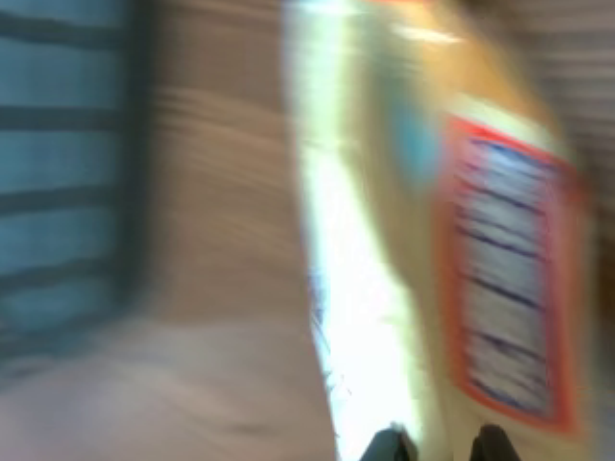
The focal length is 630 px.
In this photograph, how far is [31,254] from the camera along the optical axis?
304 millimetres

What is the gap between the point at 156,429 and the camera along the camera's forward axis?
0.405 meters

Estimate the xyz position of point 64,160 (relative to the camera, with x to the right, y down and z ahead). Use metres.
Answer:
(-0.106, -0.031, 0.305)

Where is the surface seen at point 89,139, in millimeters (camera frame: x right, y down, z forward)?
(-98, -42, 314)

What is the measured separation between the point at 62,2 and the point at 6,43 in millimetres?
30

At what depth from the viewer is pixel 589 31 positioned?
200 millimetres

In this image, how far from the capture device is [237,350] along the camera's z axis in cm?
34.4

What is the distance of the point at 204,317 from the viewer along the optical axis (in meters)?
0.360

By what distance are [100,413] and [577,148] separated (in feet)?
1.197

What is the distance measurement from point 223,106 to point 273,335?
118 millimetres

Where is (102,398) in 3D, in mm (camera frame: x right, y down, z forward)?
(-132, 112, 442)

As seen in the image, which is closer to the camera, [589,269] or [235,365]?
[589,269]

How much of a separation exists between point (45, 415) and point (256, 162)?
301 mm

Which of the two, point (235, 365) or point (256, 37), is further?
point (235, 365)

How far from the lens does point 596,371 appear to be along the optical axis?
210 millimetres

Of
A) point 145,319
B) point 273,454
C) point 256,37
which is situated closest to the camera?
point 256,37

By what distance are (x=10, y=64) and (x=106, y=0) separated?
0.176 feet

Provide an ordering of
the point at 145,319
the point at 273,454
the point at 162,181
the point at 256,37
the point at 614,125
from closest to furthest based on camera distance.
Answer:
the point at 614,125, the point at 256,37, the point at 273,454, the point at 162,181, the point at 145,319

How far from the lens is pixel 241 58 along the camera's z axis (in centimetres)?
31.7

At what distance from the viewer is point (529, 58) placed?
8.49 inches

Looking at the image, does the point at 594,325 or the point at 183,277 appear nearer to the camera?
the point at 594,325

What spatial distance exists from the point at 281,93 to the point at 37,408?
0.340 metres

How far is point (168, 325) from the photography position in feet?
1.255
